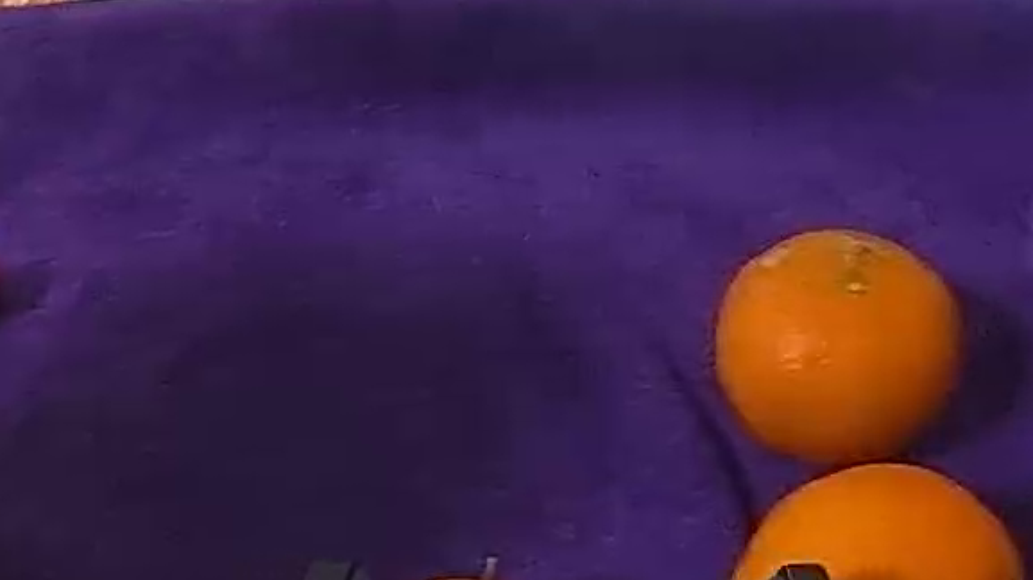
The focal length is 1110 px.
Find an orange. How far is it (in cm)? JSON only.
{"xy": [836, 342], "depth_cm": 16.8}
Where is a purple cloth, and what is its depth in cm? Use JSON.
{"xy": [360, 269], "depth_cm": 23.5}
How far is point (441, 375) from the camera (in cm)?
21.1
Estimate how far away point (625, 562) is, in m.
0.177
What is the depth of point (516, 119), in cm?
25.5
